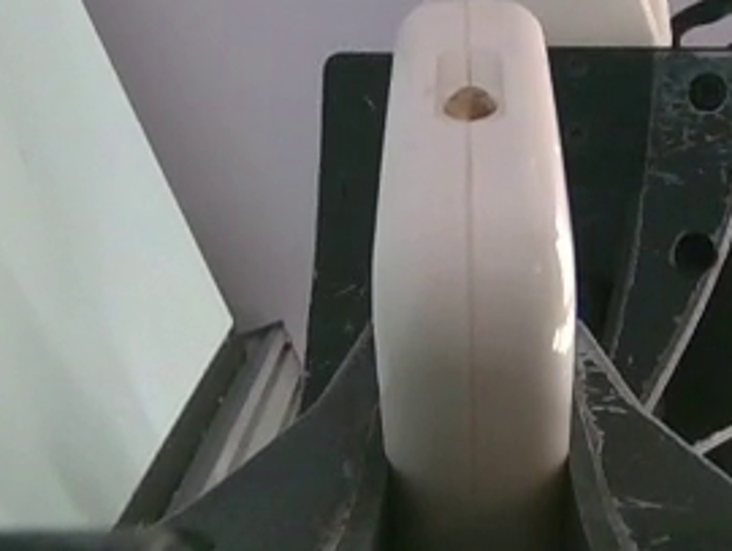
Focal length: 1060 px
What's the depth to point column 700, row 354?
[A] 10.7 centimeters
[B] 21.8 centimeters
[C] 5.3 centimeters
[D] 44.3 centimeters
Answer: [B] 21.8 centimeters
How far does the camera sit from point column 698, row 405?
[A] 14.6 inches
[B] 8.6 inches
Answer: [B] 8.6 inches
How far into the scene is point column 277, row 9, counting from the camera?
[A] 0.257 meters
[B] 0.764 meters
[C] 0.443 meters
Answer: [B] 0.764 meters
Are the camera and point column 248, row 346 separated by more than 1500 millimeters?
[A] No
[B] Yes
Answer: [A] No
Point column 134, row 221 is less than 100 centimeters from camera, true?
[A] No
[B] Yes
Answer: [B] Yes
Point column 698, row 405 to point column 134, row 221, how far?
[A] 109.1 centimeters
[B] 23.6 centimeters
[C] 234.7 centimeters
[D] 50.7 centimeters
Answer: [D] 50.7 centimeters
